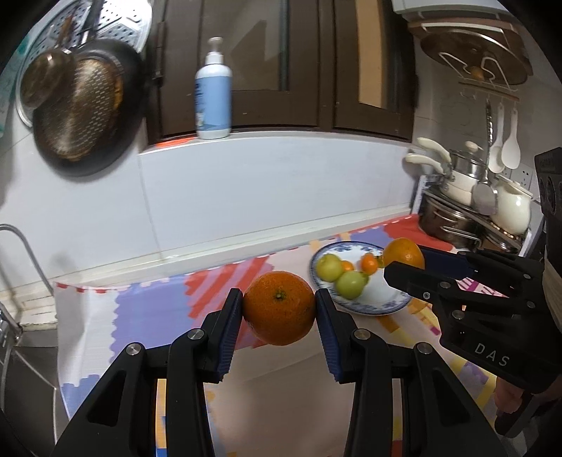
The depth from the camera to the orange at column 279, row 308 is 0.09 m.
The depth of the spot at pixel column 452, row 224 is 0.46 m.
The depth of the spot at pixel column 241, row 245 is 0.42 m.
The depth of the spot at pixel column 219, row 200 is 0.37 m.
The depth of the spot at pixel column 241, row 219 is 0.40 m.
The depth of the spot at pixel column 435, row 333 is 0.27 m.
